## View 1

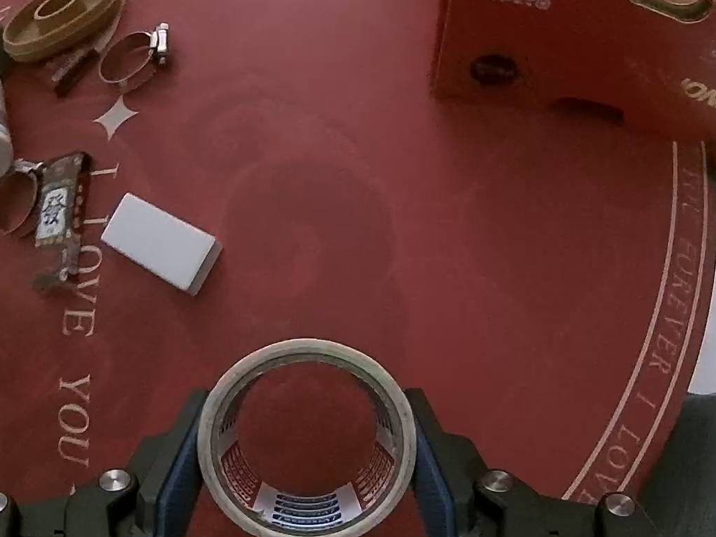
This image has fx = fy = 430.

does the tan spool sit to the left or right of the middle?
left

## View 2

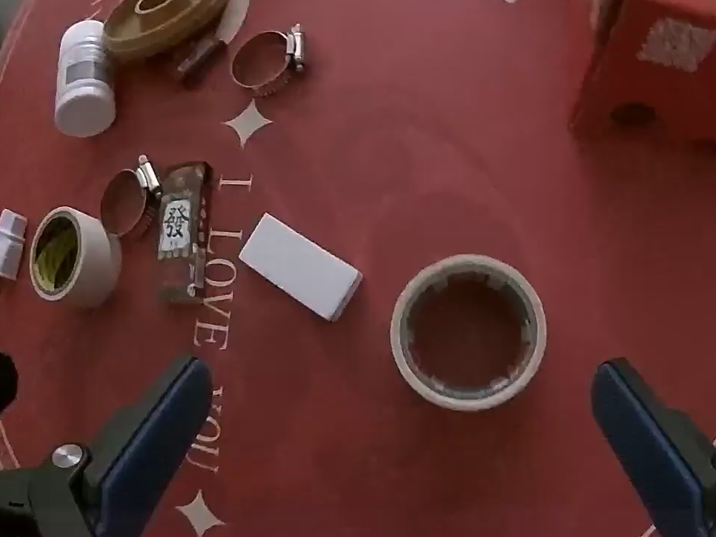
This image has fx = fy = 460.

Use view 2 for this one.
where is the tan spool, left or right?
left

